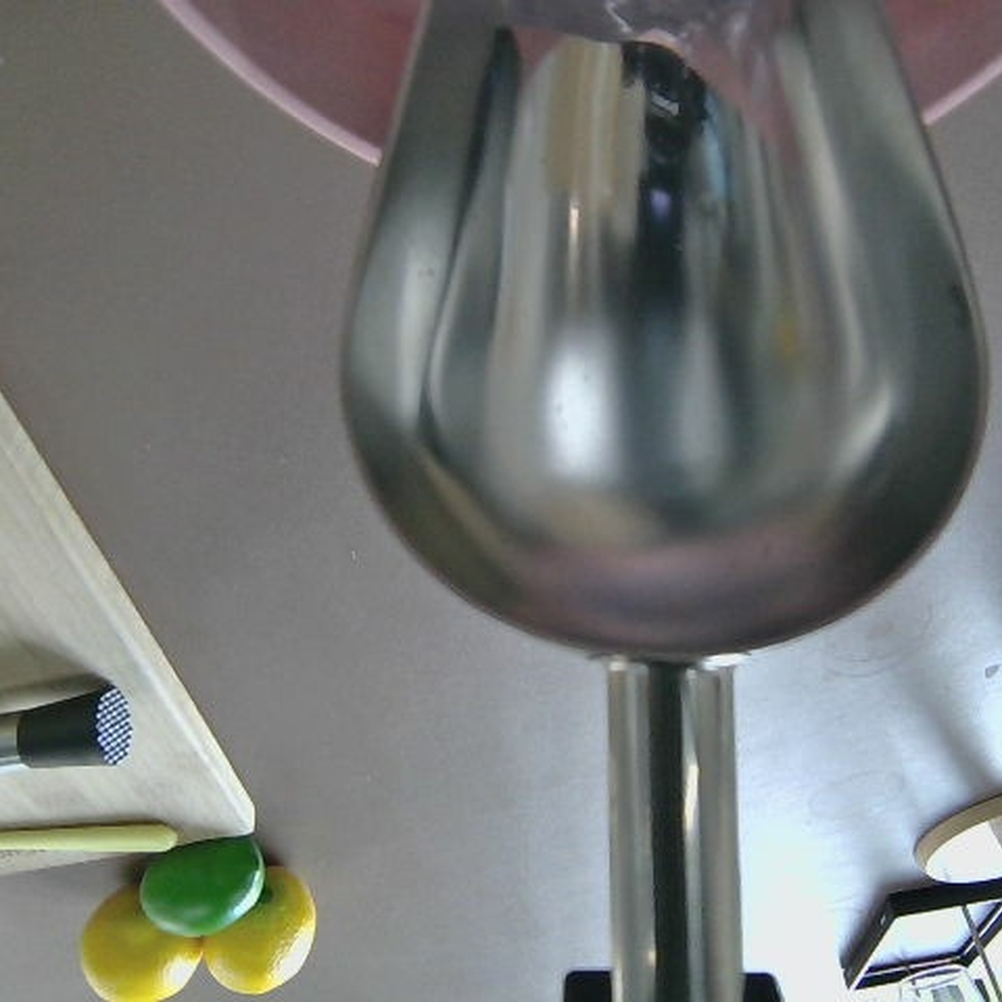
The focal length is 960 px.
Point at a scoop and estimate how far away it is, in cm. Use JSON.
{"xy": [664, 366], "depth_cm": 11.7}
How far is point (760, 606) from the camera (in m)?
0.122
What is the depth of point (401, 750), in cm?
51.8
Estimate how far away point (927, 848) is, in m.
0.737
